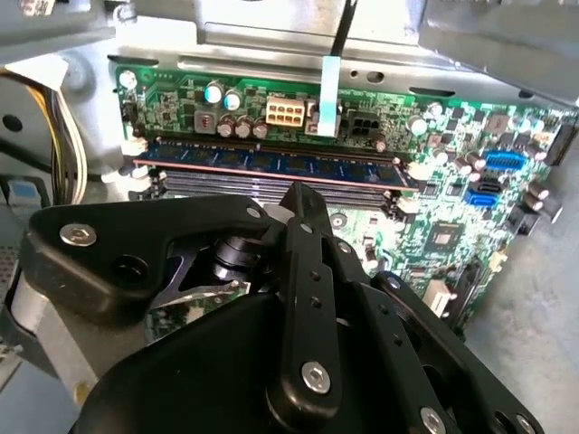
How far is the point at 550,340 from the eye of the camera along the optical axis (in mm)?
205

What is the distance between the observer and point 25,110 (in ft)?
0.632

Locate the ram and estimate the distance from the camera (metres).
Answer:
[272, 163], 0.176 metres

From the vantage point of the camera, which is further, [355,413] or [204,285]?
[204,285]

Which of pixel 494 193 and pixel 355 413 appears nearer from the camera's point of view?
pixel 355 413

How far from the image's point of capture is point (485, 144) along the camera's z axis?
0.199m

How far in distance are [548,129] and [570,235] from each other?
0.196ft

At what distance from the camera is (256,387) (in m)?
0.064

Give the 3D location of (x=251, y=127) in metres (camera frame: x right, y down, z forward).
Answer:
(-0.019, -0.045, 0.183)

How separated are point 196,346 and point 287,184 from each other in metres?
0.143

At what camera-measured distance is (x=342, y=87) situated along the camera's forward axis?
185 millimetres

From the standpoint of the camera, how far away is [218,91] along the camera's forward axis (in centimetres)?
17.3

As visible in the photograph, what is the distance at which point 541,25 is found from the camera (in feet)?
0.311

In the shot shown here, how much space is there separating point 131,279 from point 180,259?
0.023 metres

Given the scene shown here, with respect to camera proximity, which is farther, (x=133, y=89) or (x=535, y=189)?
(x=535, y=189)

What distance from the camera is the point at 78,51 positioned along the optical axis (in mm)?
179

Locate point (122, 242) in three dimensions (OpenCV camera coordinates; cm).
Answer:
(-3.4, 0.5, 7.3)

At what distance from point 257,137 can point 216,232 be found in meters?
0.103
